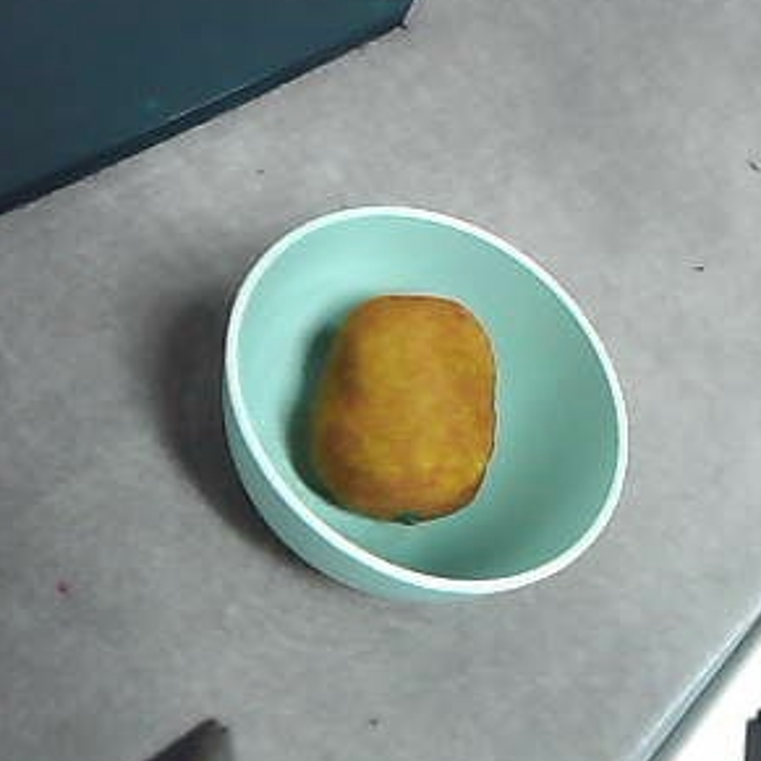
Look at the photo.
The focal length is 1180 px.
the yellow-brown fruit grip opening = 2.1 inches.
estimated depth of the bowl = 14.8 inches.
